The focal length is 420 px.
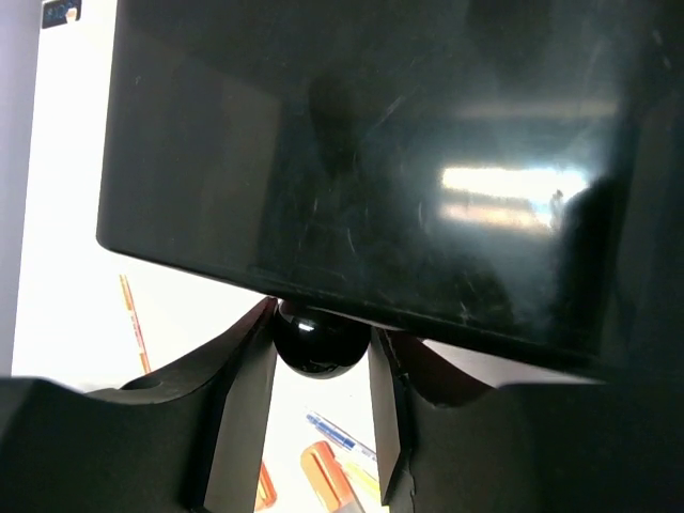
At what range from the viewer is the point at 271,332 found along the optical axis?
130mm

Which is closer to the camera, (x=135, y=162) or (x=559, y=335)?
(x=559, y=335)

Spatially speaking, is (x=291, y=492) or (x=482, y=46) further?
(x=291, y=492)

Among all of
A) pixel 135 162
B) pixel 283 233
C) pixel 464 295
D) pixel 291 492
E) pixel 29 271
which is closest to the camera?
pixel 464 295

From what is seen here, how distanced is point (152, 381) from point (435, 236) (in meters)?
0.059

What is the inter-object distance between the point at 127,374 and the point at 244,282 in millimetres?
429

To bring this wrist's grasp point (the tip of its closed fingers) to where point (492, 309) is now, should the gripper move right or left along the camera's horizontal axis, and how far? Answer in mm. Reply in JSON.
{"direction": "right", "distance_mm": 33}

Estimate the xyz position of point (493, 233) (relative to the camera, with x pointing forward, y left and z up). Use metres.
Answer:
(0.073, -0.026, 0.005)

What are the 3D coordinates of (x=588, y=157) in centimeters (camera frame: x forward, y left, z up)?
(6.5, -3.9, 1.7)

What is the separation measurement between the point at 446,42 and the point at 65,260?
1.957ft

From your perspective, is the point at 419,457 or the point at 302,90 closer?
the point at 419,457

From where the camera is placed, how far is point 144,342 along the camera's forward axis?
440 millimetres

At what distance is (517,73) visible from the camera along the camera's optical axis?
0.070m

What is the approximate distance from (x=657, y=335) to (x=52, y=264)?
65.7 cm

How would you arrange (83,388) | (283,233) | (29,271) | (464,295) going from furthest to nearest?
(29,271), (83,388), (283,233), (464,295)

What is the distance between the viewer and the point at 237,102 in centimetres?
10.5

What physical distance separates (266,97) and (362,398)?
24.2 centimetres

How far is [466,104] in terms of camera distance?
0.074 metres

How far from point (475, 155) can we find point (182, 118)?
3.31 inches

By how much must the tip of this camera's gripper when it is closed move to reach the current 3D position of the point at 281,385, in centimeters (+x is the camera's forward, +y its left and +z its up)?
(18.8, 4.3, -8.2)

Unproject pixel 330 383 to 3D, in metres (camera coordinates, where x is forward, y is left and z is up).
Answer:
(0.312, 0.009, -0.090)

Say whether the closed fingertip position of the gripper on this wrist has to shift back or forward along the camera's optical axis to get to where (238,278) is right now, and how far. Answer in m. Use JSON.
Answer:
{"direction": "back", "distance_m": 0.044}

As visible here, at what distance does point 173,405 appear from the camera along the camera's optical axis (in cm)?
5.6

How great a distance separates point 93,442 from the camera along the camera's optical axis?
0.043 m

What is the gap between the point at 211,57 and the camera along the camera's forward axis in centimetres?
11.1

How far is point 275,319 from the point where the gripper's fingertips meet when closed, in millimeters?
22

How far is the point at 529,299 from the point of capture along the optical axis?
0.070 meters
